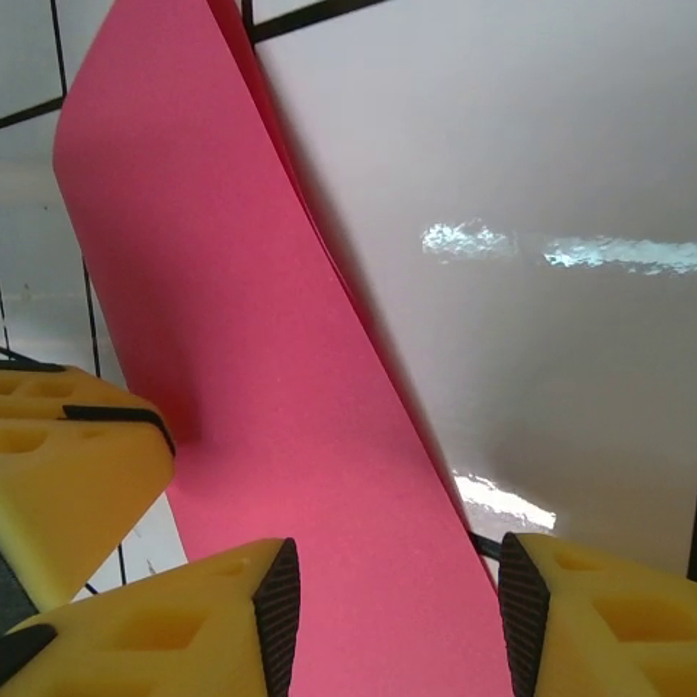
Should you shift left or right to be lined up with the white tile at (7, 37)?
left
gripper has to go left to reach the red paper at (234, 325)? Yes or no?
yes
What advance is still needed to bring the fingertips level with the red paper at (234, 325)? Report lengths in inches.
2.5
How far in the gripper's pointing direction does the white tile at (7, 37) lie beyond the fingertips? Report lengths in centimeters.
17.1
